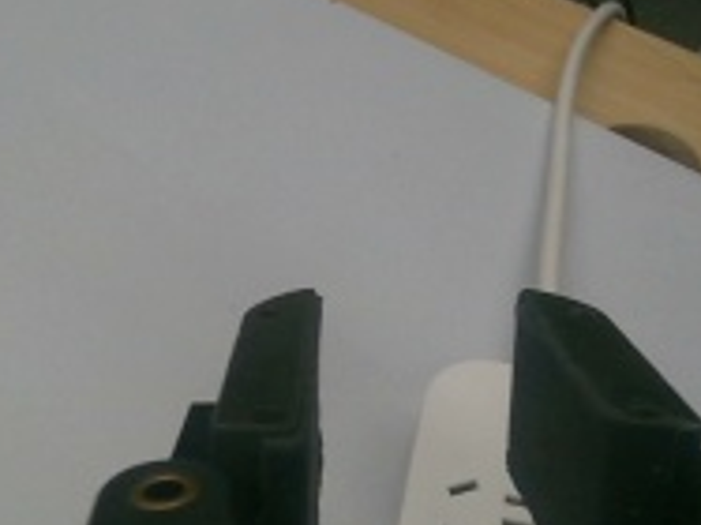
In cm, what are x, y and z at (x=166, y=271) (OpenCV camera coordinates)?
(-6.2, 0.3, 27.4)

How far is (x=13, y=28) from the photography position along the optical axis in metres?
0.353

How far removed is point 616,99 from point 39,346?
0.832 feet

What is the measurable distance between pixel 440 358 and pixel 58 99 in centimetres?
18.6

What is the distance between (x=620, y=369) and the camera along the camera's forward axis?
0.271 ft

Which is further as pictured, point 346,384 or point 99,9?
point 99,9

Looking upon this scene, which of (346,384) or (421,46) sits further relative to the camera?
(421,46)

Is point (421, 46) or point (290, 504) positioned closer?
point (290, 504)

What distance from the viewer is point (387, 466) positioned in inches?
9.18

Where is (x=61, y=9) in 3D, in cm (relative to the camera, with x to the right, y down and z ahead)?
(-12.8, -11.2, 36.2)

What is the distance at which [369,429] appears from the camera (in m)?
0.241

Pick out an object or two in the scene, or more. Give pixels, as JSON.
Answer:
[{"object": "cord", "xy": [560, 178]}]

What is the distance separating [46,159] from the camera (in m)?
0.304

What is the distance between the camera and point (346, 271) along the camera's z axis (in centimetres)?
27.7

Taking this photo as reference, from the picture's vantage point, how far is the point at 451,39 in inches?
14.33

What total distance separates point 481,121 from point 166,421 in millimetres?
170

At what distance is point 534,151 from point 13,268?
7.64 inches

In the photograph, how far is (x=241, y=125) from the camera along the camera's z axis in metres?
0.320
